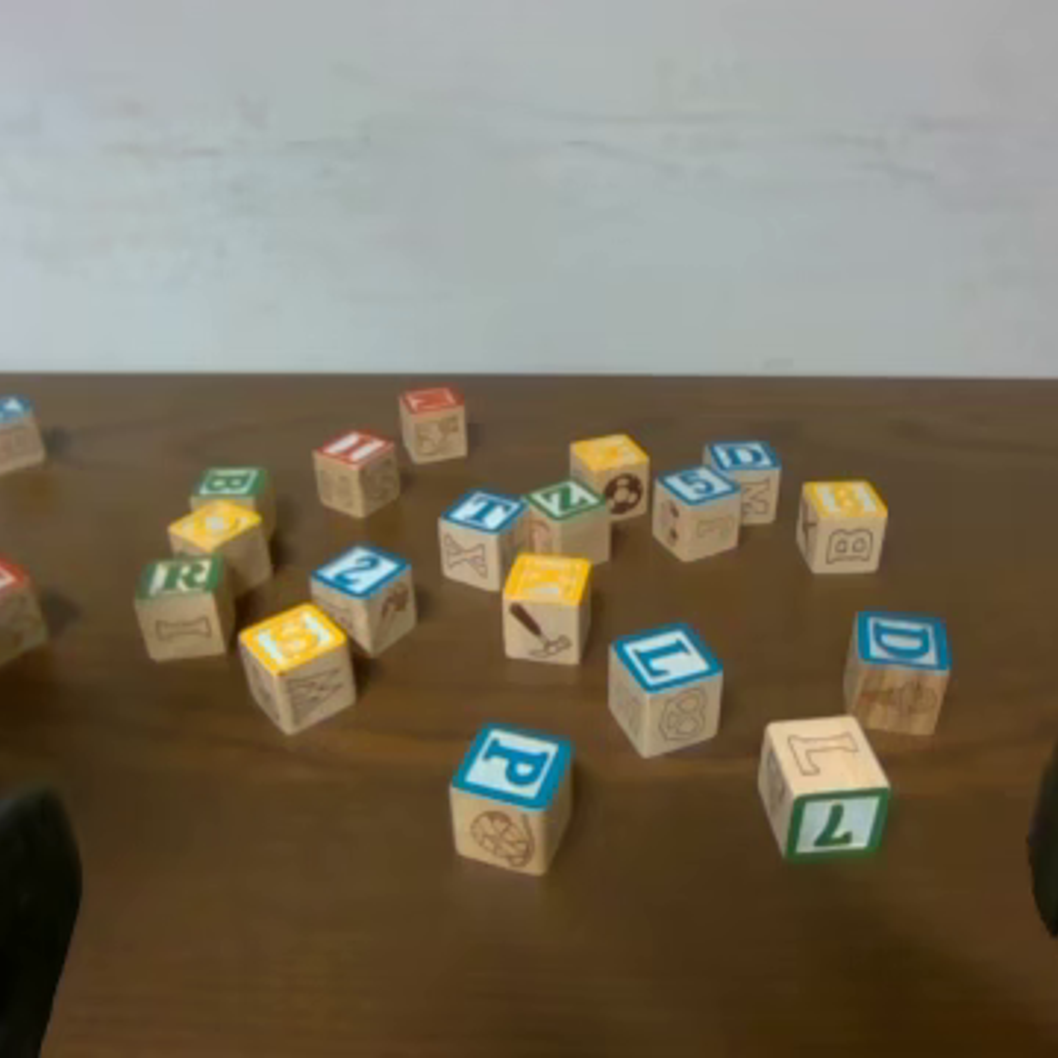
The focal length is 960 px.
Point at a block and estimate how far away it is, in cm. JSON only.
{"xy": [509, 794], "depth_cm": 28.0}
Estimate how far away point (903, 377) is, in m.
0.618
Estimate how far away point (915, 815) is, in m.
0.311
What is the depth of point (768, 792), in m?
0.304
